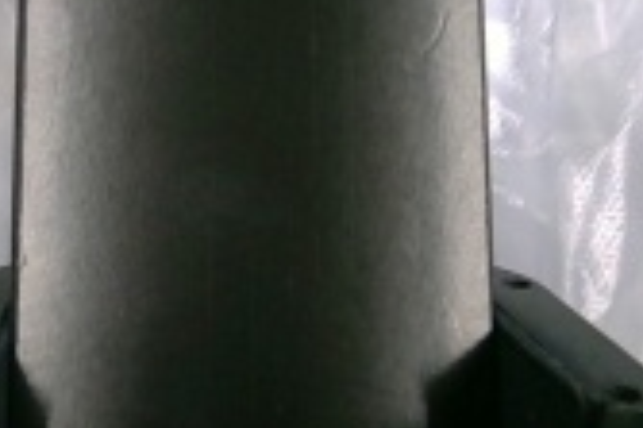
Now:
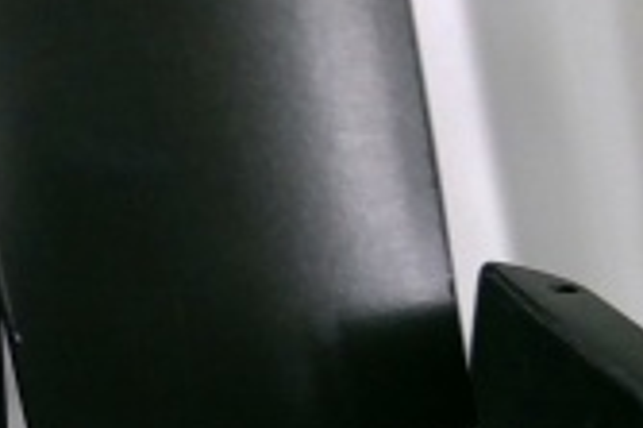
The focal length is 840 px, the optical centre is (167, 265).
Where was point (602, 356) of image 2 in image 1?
on the gripper
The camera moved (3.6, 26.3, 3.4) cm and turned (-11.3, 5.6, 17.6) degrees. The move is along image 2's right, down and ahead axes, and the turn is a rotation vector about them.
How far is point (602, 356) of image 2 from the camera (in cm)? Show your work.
Same point in image 1: it moves with the camera, so can't triangulate
Estimated depth ≈ 7.5 cm
